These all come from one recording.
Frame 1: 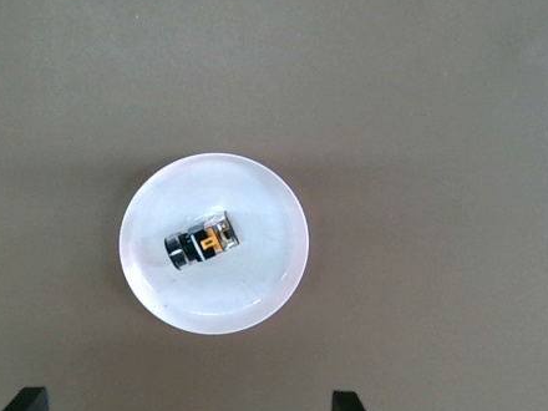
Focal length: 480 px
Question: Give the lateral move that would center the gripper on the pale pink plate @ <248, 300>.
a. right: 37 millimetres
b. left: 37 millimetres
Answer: a

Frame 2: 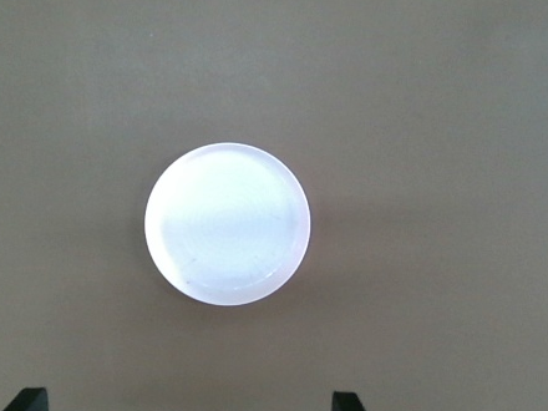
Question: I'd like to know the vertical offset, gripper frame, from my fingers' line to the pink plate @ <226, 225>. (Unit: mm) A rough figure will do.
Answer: up: 16 millimetres

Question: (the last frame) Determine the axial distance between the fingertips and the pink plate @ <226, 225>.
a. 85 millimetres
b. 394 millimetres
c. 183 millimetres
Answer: b

